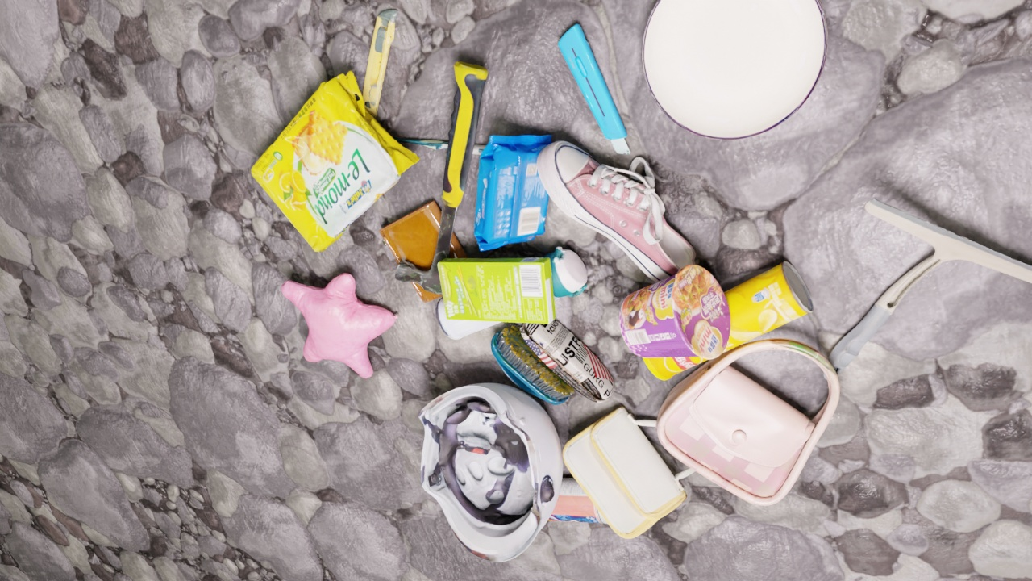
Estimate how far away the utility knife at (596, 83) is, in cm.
89.1
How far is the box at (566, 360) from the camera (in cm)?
105.0
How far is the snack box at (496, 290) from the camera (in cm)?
98.8
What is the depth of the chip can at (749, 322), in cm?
94.0
